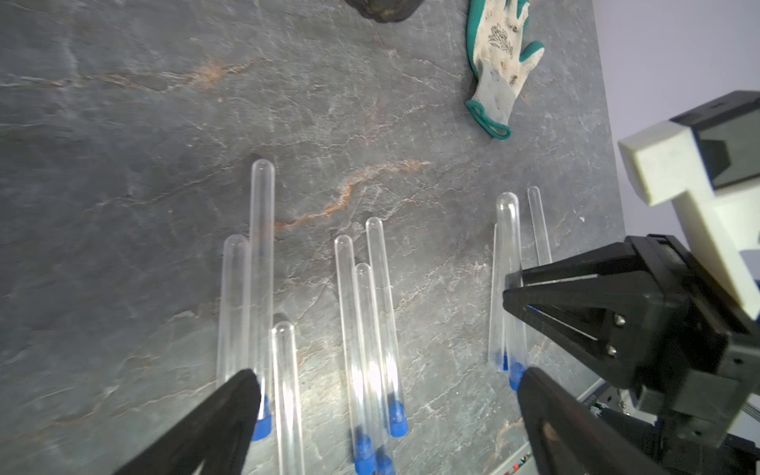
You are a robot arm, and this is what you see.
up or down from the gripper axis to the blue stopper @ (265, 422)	down
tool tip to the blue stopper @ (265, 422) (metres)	0.108
